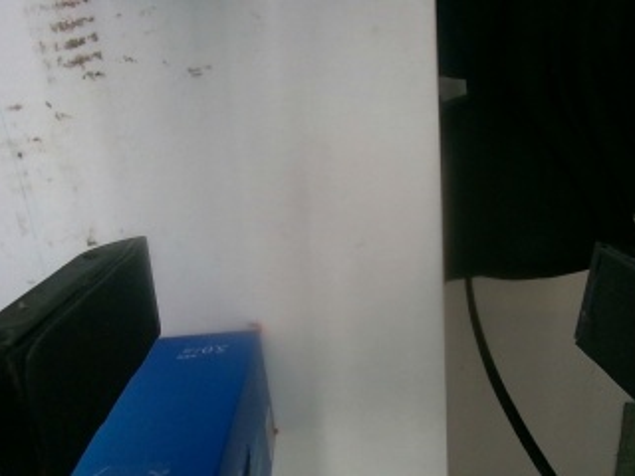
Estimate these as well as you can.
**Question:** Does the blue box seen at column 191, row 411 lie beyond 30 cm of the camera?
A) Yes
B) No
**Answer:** B)

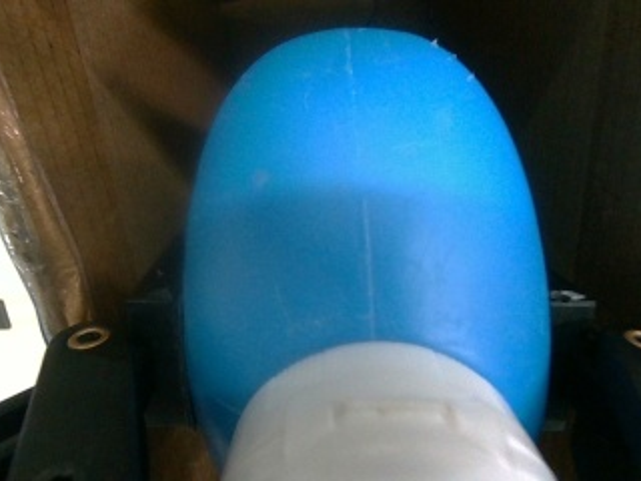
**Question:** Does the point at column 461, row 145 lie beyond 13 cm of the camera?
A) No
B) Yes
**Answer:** A)

